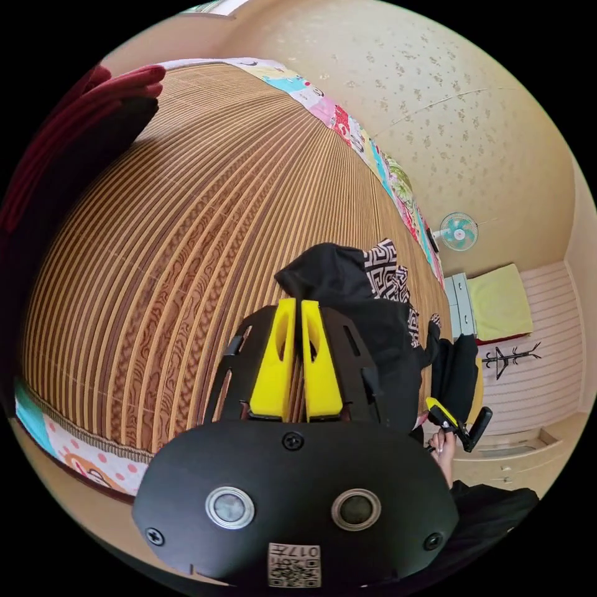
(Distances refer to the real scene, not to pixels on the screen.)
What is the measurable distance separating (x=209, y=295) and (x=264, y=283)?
0.183 ft

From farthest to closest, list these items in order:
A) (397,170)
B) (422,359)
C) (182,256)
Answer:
(397,170) > (422,359) > (182,256)

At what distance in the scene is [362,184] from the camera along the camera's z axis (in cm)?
42.1

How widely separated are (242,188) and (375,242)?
30.9 centimetres

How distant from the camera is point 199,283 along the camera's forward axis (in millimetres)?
130

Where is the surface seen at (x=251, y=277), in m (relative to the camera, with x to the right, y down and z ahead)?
(-0.048, -0.026, 0.163)

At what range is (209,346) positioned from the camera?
126 millimetres

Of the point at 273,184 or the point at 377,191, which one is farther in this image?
the point at 377,191

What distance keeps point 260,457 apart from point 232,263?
149 millimetres

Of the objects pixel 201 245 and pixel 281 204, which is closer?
pixel 201 245

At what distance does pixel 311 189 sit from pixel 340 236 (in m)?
0.09

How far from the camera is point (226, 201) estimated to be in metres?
0.16

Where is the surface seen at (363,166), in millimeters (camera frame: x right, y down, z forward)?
(217, -488, 483)

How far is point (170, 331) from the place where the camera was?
10.9cm

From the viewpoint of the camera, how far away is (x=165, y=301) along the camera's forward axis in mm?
110

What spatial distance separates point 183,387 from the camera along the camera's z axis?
0.348 ft

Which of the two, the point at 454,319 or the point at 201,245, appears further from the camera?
the point at 454,319

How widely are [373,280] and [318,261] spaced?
13.1cm

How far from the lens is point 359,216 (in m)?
0.34

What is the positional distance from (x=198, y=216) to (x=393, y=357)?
1.106ft

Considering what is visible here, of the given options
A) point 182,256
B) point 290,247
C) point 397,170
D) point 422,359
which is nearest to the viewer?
point 182,256

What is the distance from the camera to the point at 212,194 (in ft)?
0.48

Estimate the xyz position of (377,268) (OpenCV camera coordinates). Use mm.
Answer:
(134, -65, 291)
